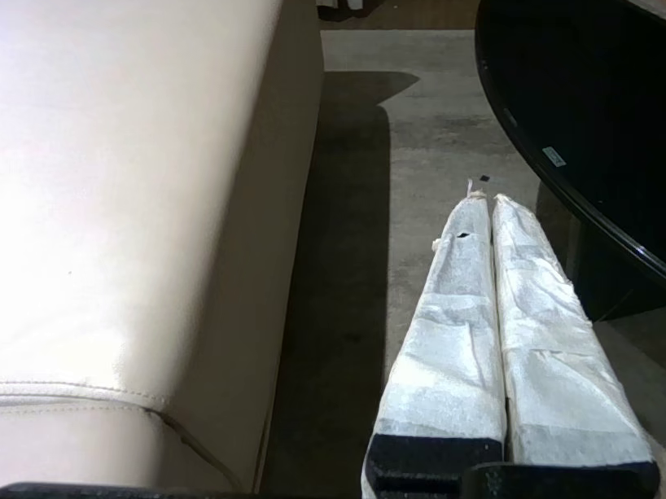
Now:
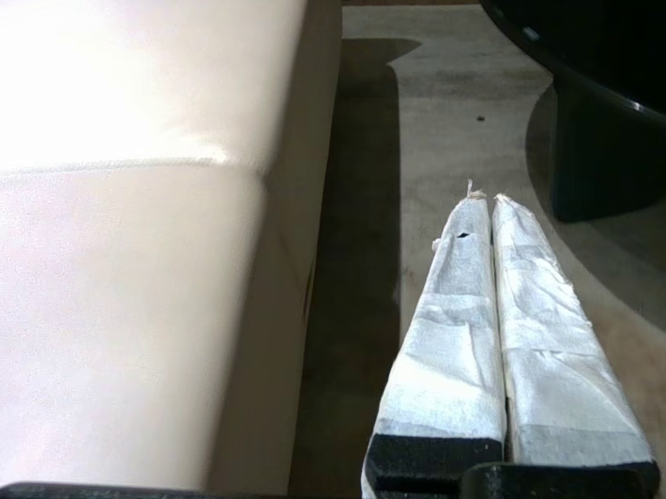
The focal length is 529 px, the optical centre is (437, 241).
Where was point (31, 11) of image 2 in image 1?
out of view
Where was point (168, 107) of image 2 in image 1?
[31, 290]
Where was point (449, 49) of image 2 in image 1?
[449, 86]
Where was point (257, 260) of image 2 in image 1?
out of view
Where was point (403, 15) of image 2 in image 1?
[399, 43]
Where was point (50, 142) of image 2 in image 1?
out of view
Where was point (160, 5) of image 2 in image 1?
[56, 103]
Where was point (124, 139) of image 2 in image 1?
out of view
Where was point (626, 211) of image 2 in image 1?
[655, 308]
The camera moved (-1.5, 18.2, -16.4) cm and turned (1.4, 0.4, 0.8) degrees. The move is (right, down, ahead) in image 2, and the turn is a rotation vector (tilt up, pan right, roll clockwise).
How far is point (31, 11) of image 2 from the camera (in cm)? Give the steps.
In image 1: out of view, so can't triangulate
Depth: about 64.6 cm
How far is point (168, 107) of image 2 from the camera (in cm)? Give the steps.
In image 1: (31, 290)
Lens distortion: small
Without the rotation = (31, 290) rotated by (-1.4, -0.4, -0.8) degrees = (25, 309)
Shift in y = 309 - 107 = 202 px
Pixels from centre = 309 - 241 = 68 px
Depth = (focal length * move down - pixels from centre * move ahead) / shift = (529 * 18.2 - 68 * (-16.4)) / 202 = (9627.8 - (-1115.2)) / 202 = 10743 / 202 = 53.2 cm
